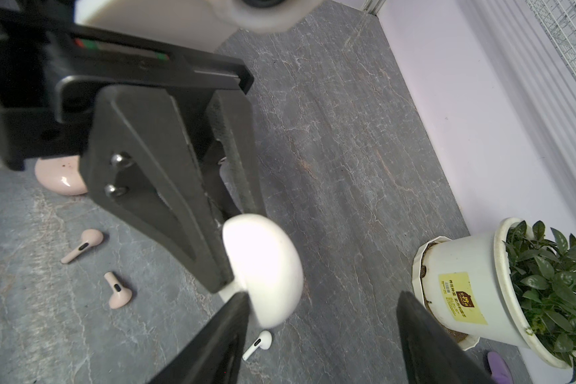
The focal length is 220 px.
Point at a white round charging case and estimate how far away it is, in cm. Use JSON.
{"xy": [265, 269], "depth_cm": 8.2}
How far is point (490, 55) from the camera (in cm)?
47.1
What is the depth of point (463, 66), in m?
0.512
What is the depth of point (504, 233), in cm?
29.4
